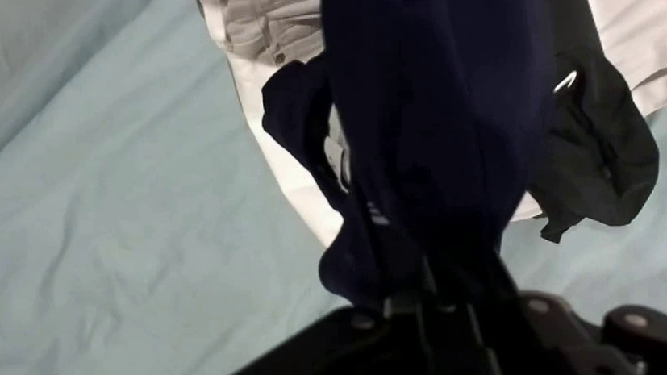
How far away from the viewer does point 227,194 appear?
630 millimetres

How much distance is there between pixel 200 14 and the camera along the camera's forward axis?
1.785 ft

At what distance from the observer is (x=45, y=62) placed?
21.87 inches

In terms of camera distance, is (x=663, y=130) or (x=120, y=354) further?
(x=120, y=354)

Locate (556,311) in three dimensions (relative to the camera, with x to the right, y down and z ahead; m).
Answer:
(0.048, 0.027, 0.123)

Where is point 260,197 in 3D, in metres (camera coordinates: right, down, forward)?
(-0.078, 0.011, 0.632)

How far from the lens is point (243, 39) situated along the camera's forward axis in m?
0.515

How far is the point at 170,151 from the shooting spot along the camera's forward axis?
0.608 metres

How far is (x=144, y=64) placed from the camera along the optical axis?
0.567 meters

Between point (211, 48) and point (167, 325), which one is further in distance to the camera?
point (167, 325)

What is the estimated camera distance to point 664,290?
0.694 m

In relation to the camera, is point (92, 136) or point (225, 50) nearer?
point (225, 50)

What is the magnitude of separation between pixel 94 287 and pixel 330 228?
281 mm

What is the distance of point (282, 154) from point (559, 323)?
1.615ft

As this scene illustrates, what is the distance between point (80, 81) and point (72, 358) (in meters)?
0.345

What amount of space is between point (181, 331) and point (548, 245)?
443mm

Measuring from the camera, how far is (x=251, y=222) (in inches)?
25.42
